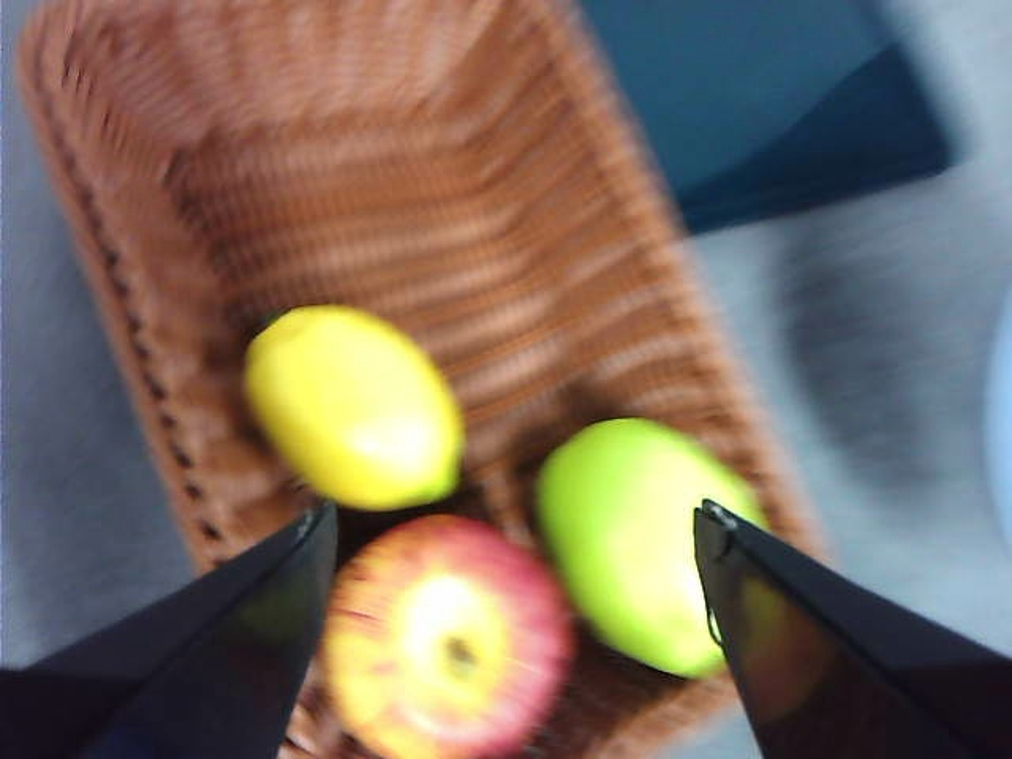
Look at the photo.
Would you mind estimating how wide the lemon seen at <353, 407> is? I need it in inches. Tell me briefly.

The width of the lemon seen at <353, 407> is 3.1 in.

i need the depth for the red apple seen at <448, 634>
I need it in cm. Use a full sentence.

The red apple seen at <448, 634> has a depth from the camera of 20.7 cm.

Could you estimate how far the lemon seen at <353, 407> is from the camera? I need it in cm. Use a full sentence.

In this image, the depth of the lemon seen at <353, 407> is roughly 22.9 cm.

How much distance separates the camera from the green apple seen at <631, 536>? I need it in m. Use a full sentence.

The green apple seen at <631, 536> is at a depth of 0.231 m.

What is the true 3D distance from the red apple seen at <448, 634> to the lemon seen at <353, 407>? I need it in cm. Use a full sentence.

The red apple seen at <448, 634> and the lemon seen at <353, 407> sit about 7.6 cm from each other.

